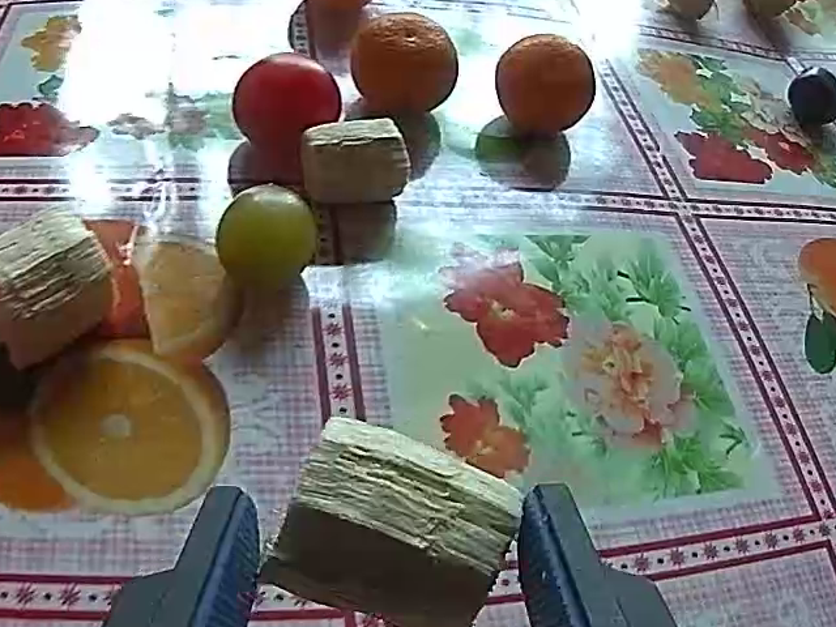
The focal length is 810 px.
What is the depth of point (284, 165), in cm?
24.3
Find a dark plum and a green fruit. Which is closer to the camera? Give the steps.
Dark plum: at (814, 94), depth ≈ 31.4 cm
Green fruit: at (268, 235), depth ≈ 19.6 cm
Comparison: 19.6 < 31.4
Closer to the camera: green fruit
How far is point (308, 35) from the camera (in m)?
0.297
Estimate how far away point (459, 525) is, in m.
0.113
